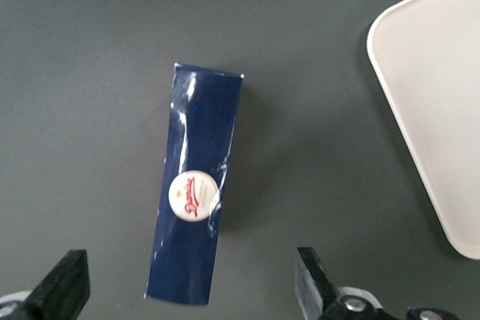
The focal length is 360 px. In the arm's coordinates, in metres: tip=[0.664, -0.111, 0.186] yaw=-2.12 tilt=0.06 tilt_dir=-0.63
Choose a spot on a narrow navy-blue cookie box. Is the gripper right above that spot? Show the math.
Narrow navy-blue cookie box: at (205, 93)
Spot straight below the gripper: (193, 213)
Offset right in the picture ~ 0.008 m
Offset up in the picture ~ 0.072 m
Picture right, in the arm's axes = (cos(yaw), sin(yaw)) = (cos(-2.12), sin(-2.12)) = (-0.522, -0.853)
Picture up, in the arm's axes = (-sin(yaw), cos(yaw)) = (0.853, -0.522)
Move = offset right * picture right + offset up * picture up = 0.008 * (-0.522, -0.853) + 0.072 * (0.853, -0.522) = (0.057, -0.044) m
New position = tip + move = (0.664, -0.111) + (0.057, -0.044) = (0.721, -0.155) m
Length of the move = sqrt(0.057**2 + (-0.044)**2) = 0.072 m
Lined up (within 0.02 m)? 0.072 >= 0.02, so no
